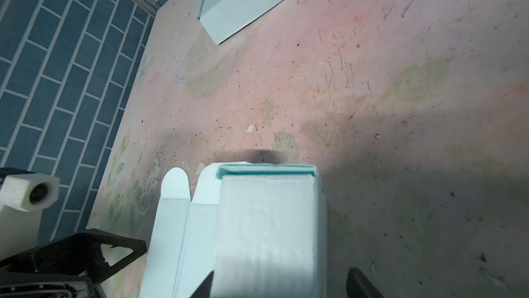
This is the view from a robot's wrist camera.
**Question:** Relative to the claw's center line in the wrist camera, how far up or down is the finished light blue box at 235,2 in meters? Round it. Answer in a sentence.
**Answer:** To line the gripper up with the finished light blue box at 235,2 in its own frame, it must move 0.15 m up.

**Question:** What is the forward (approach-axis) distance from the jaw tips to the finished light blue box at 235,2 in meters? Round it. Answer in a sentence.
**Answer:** The axial distance from the jaws to the finished light blue box at 235,2 is 0.28 m.

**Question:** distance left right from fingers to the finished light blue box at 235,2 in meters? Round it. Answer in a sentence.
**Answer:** The lateral move that lines the hand up with the finished light blue box at 235,2 is 0.06 m left.

